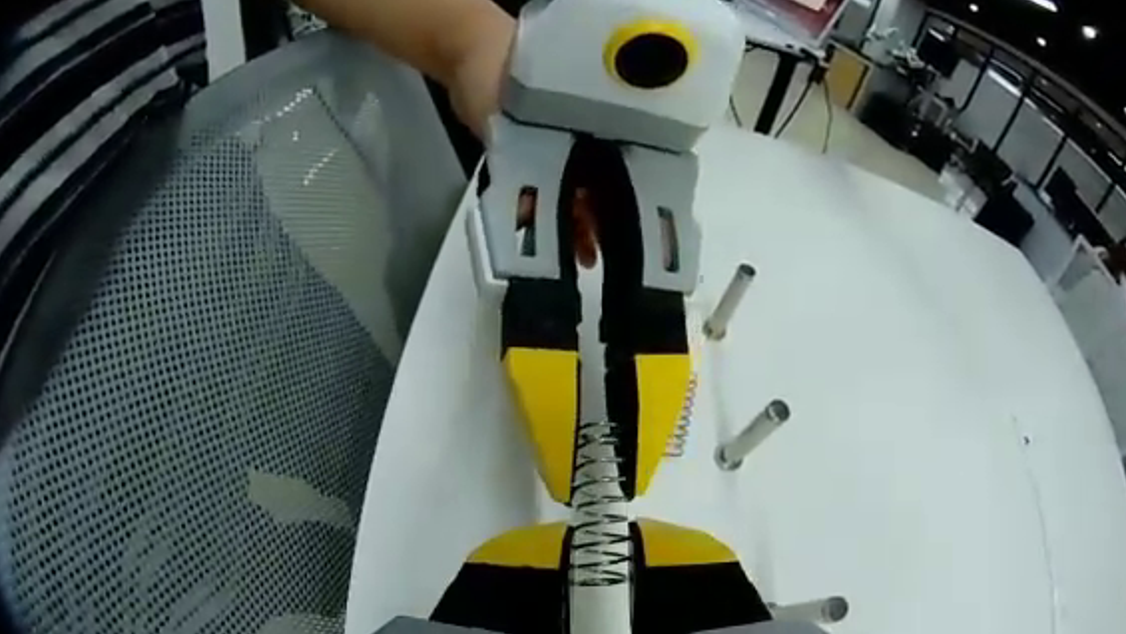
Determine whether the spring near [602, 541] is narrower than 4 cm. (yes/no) yes
